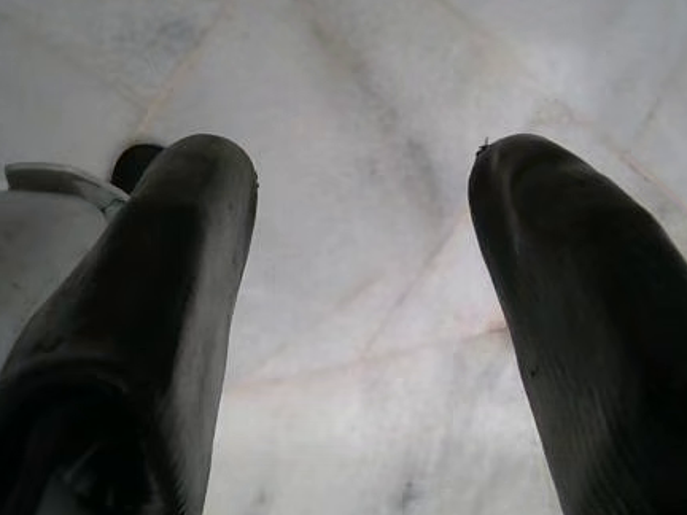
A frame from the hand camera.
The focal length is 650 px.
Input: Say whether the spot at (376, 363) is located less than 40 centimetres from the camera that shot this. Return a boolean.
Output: False
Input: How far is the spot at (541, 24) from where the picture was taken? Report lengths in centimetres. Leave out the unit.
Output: 61.7
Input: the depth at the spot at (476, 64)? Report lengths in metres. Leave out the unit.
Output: 0.615
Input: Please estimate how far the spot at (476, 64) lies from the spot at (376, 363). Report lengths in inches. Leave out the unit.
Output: 12.4
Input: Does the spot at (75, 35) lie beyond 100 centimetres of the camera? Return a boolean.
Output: False
